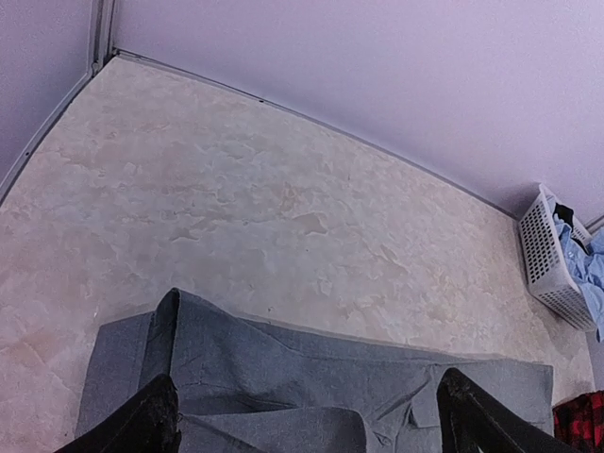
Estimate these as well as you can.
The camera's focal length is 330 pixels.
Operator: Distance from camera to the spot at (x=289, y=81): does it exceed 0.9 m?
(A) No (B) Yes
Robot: (A)
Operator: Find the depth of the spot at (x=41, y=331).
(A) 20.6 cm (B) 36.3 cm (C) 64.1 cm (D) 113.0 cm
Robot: (A)
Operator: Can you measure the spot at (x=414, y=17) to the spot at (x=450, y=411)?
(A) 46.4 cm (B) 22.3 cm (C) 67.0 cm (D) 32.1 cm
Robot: (A)
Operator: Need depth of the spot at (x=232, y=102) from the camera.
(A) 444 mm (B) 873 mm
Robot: (A)
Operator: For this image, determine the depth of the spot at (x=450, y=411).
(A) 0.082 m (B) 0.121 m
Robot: (A)
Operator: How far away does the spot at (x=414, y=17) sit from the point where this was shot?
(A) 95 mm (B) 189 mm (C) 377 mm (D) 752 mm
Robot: (C)
